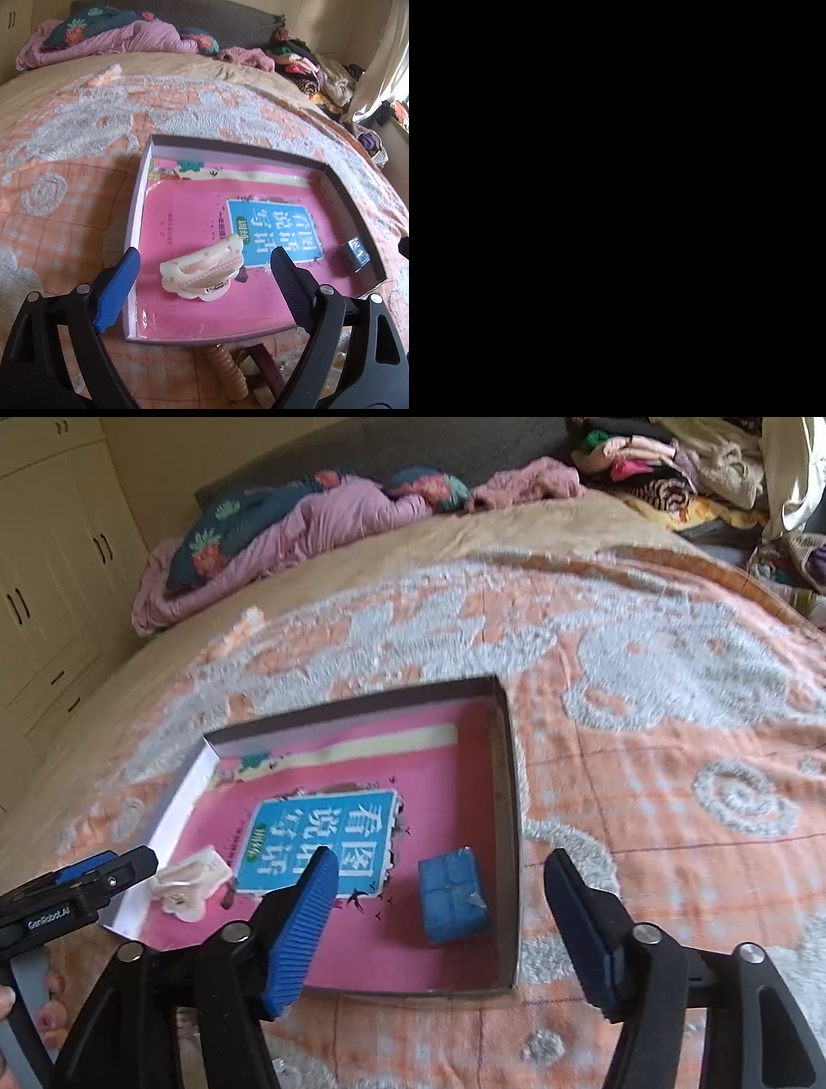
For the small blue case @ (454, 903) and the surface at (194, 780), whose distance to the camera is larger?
the surface at (194, 780)

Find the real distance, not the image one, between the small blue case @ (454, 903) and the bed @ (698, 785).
roughly 17 centimeters

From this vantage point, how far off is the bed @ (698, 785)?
roughly 20 centimeters

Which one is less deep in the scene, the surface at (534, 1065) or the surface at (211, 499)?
the surface at (534, 1065)

